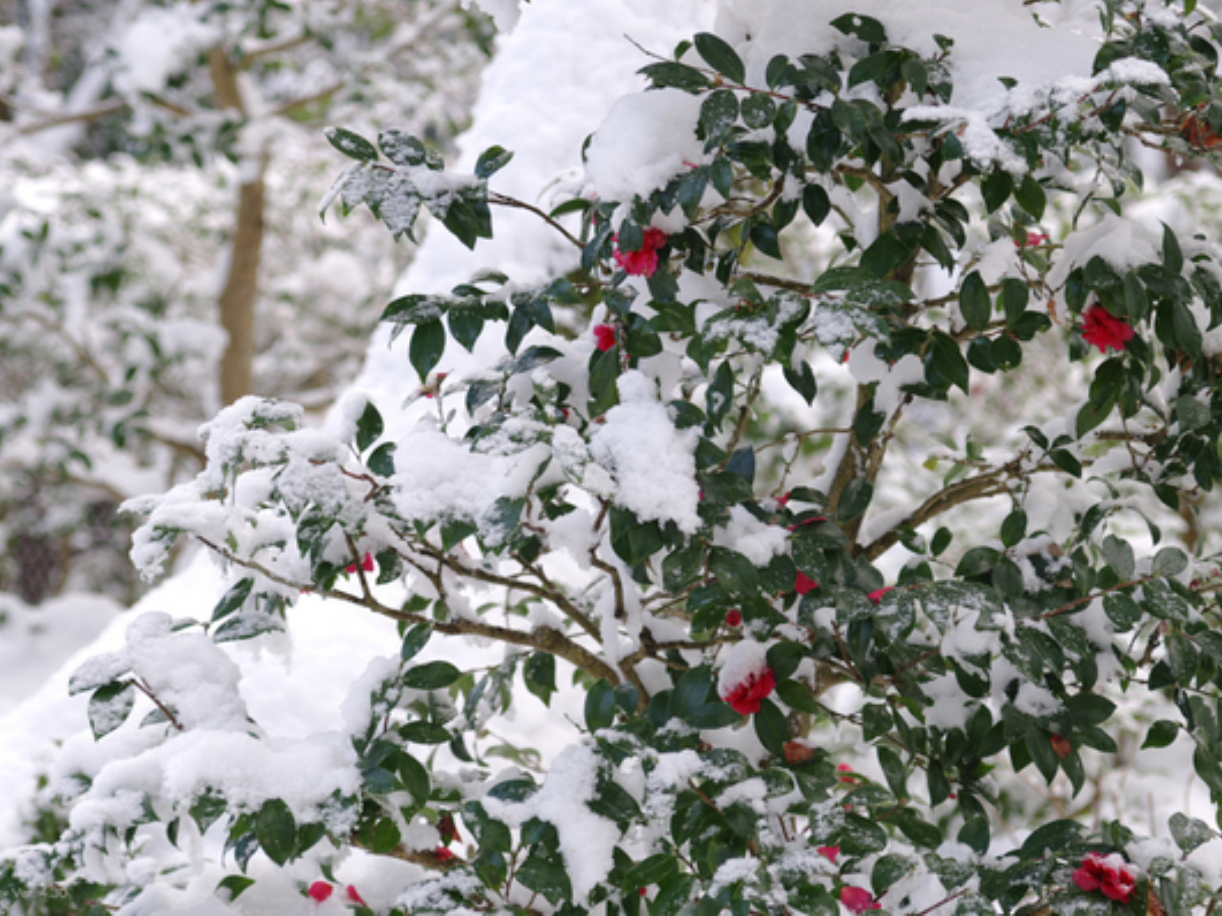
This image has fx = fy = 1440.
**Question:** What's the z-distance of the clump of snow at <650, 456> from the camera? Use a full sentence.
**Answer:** From the look of it, the clump of snow at <650, 456> is 1.61 m from the camera.

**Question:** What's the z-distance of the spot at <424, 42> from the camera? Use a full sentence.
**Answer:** From the look of it, the spot at <424, 42> is 4.12 m from the camera.

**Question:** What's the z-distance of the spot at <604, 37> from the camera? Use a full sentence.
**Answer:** From the look of it, the spot at <604, 37> is 2.99 m from the camera.

